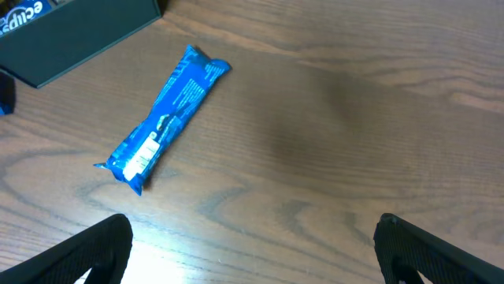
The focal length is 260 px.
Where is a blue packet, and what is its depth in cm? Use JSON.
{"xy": [197, 73], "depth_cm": 28.5}
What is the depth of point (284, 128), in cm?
32.6
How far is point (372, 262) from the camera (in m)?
0.299
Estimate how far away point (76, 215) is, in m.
0.283
